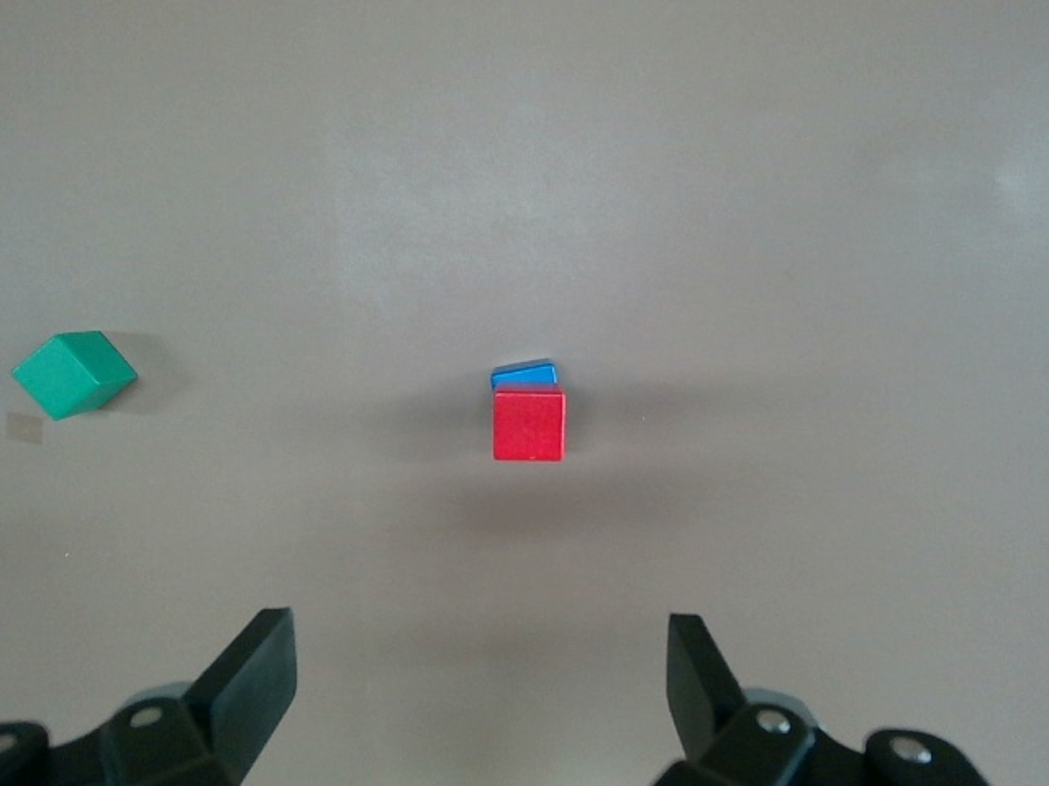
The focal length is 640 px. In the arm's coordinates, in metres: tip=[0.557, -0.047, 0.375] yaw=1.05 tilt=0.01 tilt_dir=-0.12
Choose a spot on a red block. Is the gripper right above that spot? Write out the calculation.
Red block: at (530, 410)
Spot straight below the gripper: (507, 429)
Error right in the image: about 0.016 m
Error up in the image: about 0.014 m
Image right, in the arm's axes = (cos(yaw), sin(yaw)) = (cos(1.05), sin(1.05)) = (0.498, 0.867)
Image up, in the arm's axes = (-sin(yaw), cos(yaw)) = (-0.867, 0.498)
Move = error right * image right + error up * image up = 0.016 * (0.498, 0.867) + 0.014 * (-0.867, 0.498) = (-0.004, 0.021) m
New position = tip + move = (0.557, -0.047) + (-0.004, 0.021) = (0.553, -0.026) m
Length of the move = sqrt((-0.004)^2 + 0.021^2) = 0.021 m
Lined up (within 0.02 m)? 0.021 >= 0.02, so no
